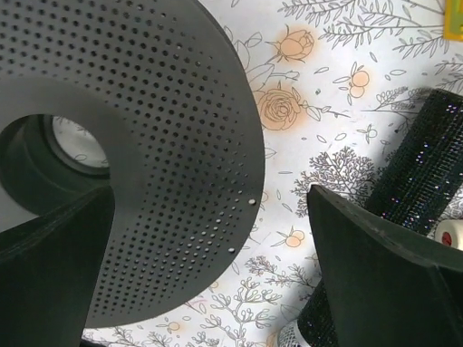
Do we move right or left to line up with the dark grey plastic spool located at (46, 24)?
Left
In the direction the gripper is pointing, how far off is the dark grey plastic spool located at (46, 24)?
46mm
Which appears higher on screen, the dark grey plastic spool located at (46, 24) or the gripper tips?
The dark grey plastic spool located at (46, 24)
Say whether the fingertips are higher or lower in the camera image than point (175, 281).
Higher
